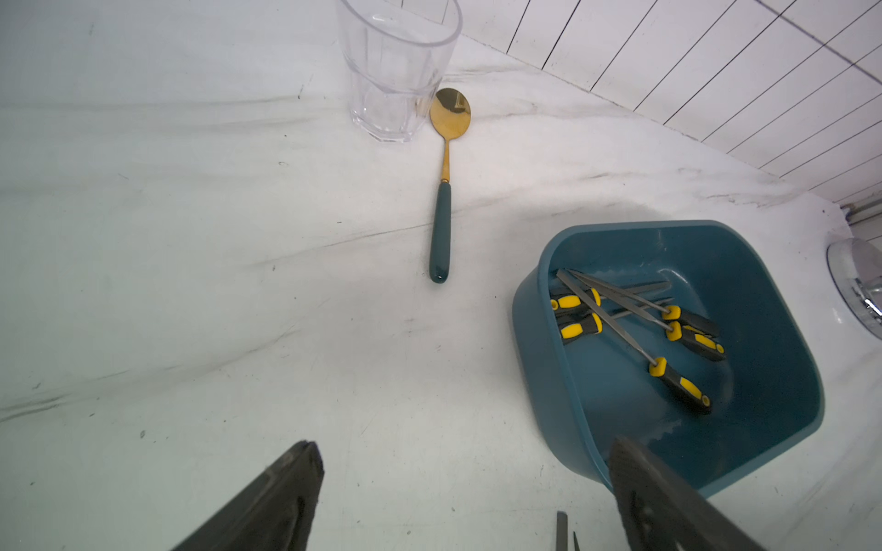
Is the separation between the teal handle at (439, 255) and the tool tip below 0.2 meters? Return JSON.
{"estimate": true}
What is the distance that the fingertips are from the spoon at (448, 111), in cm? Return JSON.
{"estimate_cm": 26.4}
